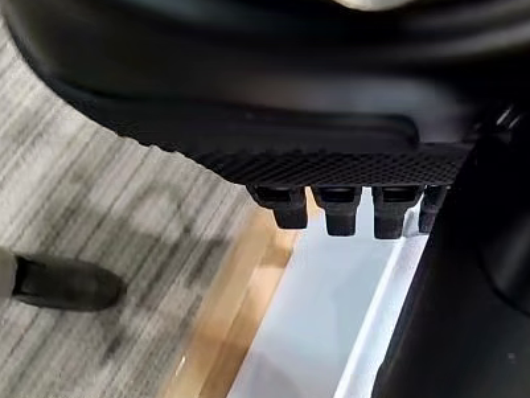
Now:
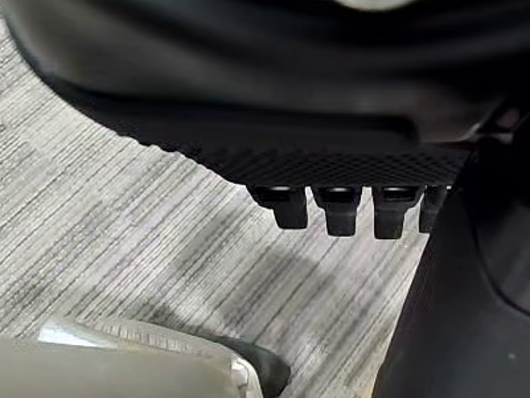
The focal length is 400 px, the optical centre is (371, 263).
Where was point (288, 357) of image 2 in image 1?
[120, 269]
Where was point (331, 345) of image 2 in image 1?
[164, 254]
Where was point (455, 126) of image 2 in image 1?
on the gripper
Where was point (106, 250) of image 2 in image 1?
out of view
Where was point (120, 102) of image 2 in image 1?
on the gripper
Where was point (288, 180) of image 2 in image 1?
on the gripper
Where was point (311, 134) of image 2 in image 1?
on the gripper
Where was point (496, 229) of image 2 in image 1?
on the gripper
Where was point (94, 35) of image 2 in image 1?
on the gripper
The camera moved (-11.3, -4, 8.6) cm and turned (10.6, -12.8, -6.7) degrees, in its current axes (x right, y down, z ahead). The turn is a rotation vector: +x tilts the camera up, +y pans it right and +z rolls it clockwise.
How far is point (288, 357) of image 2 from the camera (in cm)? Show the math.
In image 1: (120, 269)
Lens distortion: small
Without the rotation = (120, 269) rotated by (-10.6, 12.8, 6.7) degrees = (225, 318)
Parallax in x = 225 - 288 = -63 px
Pixels from centre = 225 - 371 = -146 px
Depth = (focal length · move right - pixels from centre · move ahead) / parallax = (400 · (-11.3) - (-146) · 8.6) / (-63) = (-4520 - (-1255.6)) / (-63) = -3264.4 / (-63) = 51.8 cm
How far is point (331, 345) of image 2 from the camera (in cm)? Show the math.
In image 1: (164, 254)
Lens distortion: small
Without the rotation = (164, 254) rotated by (-10.6, 12.8, 6.7) degrees = (264, 309)
Parallax in x = 264 - 331 = -67 px
Pixels from centre = 264 - 371 = -107 px
Depth = (focal length · move right - pixels from centre · move ahead) / parallax = (400 · (-11.3) - (-107) · 8.6) / (-67) = (-4520 - (-920.2)) / (-67) = -3599.8 / (-67) = 53.7 cm
